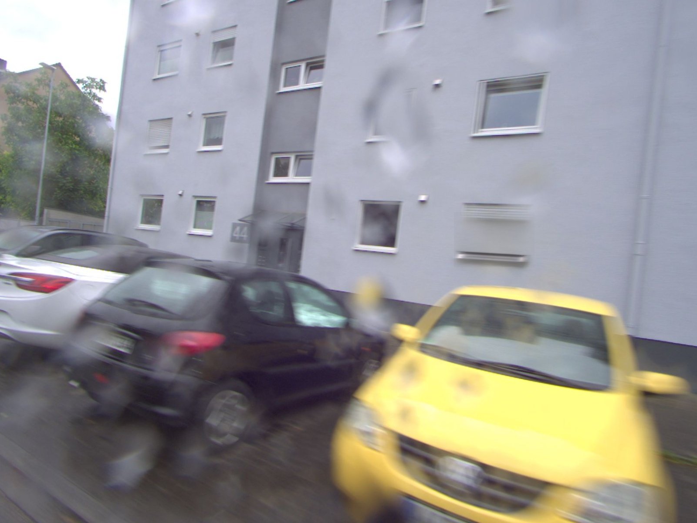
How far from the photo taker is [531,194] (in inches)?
366

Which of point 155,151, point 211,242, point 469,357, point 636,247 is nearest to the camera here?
point 469,357

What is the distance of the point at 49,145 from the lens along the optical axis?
20.1m

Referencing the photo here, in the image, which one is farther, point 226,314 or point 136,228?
point 136,228

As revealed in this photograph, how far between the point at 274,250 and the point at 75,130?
14769mm

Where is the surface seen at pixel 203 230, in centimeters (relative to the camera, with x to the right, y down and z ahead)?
(-490, -99, 1439)

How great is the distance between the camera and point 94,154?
832 inches

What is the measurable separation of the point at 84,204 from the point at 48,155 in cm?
257

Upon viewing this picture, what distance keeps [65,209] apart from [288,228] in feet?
47.6

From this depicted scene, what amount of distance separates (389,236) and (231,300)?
36.9 ft

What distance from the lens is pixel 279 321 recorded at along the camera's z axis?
398 cm

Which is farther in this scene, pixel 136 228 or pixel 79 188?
pixel 79 188

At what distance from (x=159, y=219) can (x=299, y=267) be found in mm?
6563

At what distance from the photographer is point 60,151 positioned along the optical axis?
66.3 feet

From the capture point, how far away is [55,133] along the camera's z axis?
20.7 m

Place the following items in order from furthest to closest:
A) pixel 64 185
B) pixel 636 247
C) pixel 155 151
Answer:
pixel 64 185 → pixel 155 151 → pixel 636 247

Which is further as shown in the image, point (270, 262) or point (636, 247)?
point (270, 262)

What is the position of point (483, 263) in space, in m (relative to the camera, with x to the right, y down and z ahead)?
(3.00, 0.05, 9.68)

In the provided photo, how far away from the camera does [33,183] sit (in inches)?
800

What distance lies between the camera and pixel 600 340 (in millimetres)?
4484

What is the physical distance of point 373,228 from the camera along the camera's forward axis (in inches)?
576

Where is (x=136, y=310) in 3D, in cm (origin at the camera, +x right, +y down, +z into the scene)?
(-160, 35, 317)

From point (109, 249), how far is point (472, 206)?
297 inches
